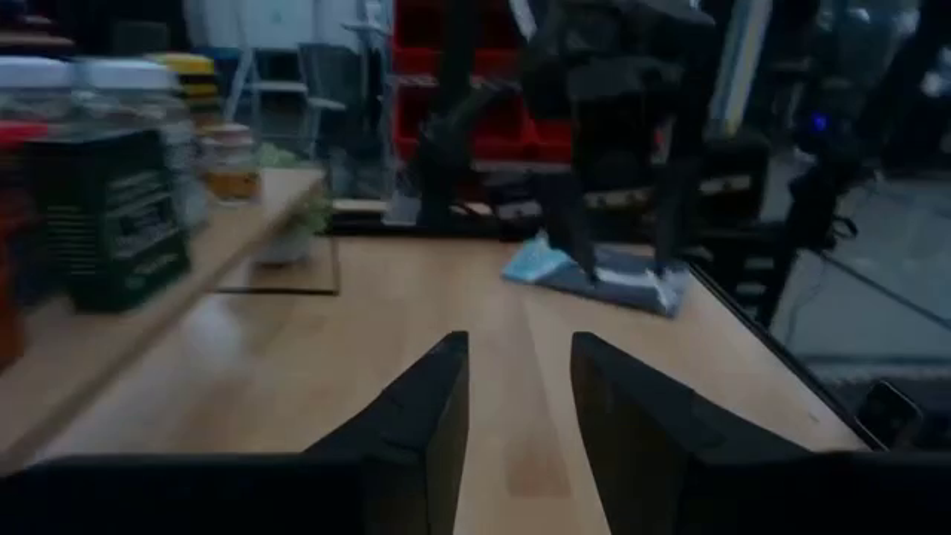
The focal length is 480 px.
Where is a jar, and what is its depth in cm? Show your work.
Pixel: (232, 179)
Edge pixels: (225, 124), (235, 202)
Span in pixels = √((235 - 225)² + (202 - 124)²) = 79 px
Real span ≈ 5.9 cm
Depth = focal length × real span / span in pixels = 480 × 5.9 / 79 = 35.8 cm
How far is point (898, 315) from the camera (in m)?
2.31
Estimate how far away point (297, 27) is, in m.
4.03
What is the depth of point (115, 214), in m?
0.21
